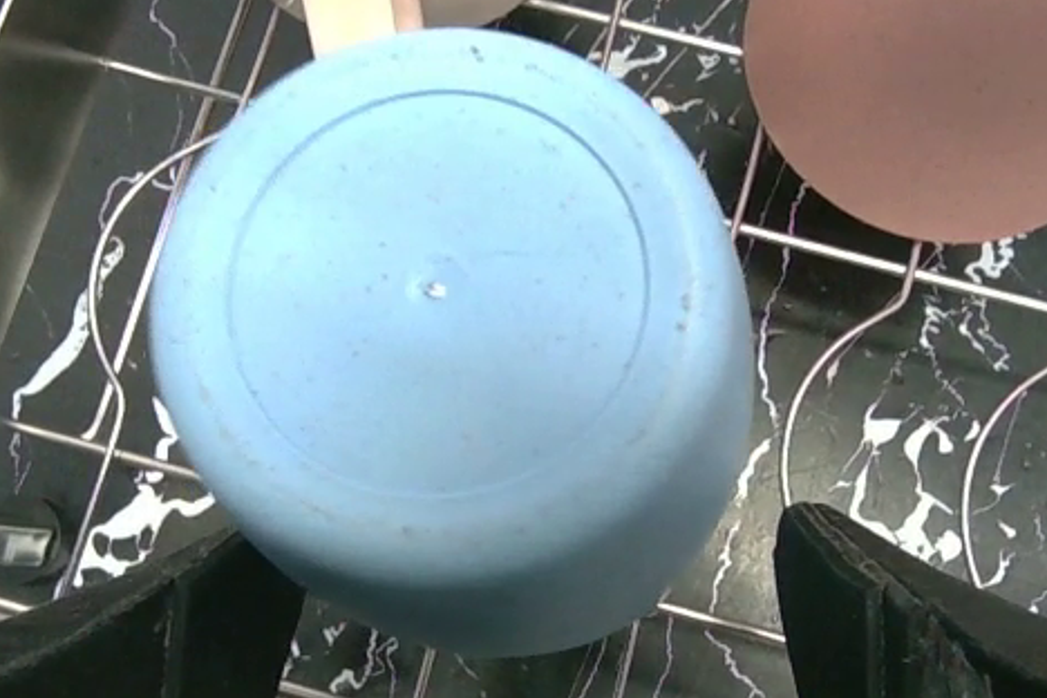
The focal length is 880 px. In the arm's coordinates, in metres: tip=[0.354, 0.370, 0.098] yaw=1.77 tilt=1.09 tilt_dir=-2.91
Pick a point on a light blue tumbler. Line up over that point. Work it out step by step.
Light blue tumbler: pixel (450, 350)
Where the gripper would land: (542, 518)
Error right in the picture ≈ -0.005 m
Error up in the picture ≈ 0.012 m
Picture right, in the arm's axes = (cos(yaw), sin(yaw)) = (cos(1.77), sin(1.77)) = (-0.198, 0.980)
Picture up, in the arm's axes = (-sin(yaw), cos(yaw)) = (-0.980, -0.198)
Move = error right × picture right + error up × picture up = -0.005 × (-0.198, 0.980) + 0.012 × (-0.980, -0.198) = (-0.011, -0.007) m
New position = tip + move = (0.354, 0.370) + (-0.011, -0.007) = (0.343, 0.363) m
Length of the move = √((-0.011)² + (-0.007)²) = 0.013 m
Lined up already (within 0.02 m)? 0.013 < 0.02, so yes
